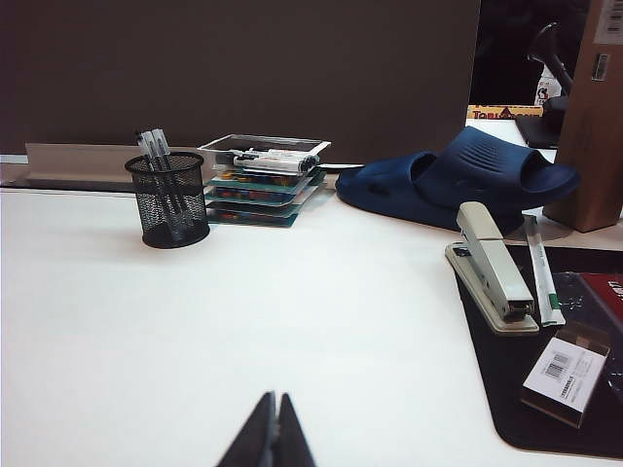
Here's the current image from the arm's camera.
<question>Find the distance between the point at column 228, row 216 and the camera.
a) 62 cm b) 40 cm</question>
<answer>a</answer>
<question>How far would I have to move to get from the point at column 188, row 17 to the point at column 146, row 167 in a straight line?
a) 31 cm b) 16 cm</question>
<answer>a</answer>
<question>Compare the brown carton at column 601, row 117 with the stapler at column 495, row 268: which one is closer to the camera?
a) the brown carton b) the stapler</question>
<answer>b</answer>
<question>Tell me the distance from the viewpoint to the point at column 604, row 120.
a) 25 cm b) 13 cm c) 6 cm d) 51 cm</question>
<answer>d</answer>
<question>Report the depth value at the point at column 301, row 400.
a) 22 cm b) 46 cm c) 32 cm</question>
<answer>c</answer>
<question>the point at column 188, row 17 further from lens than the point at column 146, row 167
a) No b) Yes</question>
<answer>b</answer>
